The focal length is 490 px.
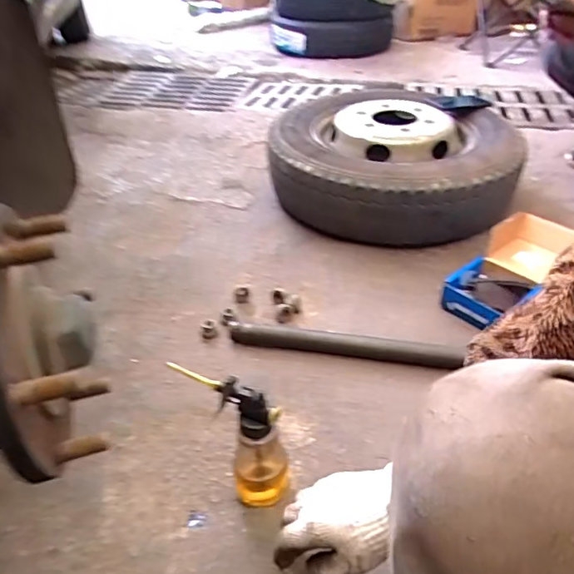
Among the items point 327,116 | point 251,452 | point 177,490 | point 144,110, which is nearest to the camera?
point 251,452

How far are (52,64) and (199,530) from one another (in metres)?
2.08

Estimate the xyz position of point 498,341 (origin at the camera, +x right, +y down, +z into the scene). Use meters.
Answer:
(0.162, 0.042, 0.378)

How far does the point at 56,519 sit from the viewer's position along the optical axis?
59.5cm

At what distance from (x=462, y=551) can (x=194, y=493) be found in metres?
0.50

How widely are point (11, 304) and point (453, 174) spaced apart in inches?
35.48

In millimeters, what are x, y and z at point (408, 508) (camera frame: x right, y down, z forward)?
(54, 98, 219)

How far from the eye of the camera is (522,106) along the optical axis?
1.81 meters

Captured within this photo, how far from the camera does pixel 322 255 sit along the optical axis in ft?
3.50

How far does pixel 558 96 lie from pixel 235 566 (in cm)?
197.3

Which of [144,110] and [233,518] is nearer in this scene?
[233,518]

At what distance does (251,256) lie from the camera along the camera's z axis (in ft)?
3.49

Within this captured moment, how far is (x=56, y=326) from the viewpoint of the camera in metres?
0.32

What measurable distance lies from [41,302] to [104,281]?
26.86 inches

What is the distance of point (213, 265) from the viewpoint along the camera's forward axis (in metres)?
1.04

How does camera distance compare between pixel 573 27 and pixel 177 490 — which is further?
pixel 573 27

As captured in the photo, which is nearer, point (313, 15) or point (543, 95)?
point (543, 95)

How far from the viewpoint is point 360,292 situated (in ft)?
3.20

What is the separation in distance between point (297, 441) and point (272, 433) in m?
0.14

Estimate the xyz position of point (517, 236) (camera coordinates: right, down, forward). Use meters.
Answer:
(0.465, -0.102, 0.999)

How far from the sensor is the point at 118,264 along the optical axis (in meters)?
1.03

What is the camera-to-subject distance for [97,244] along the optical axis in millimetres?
1080

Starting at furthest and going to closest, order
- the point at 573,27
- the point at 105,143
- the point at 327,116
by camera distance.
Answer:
the point at 105,143
the point at 327,116
the point at 573,27
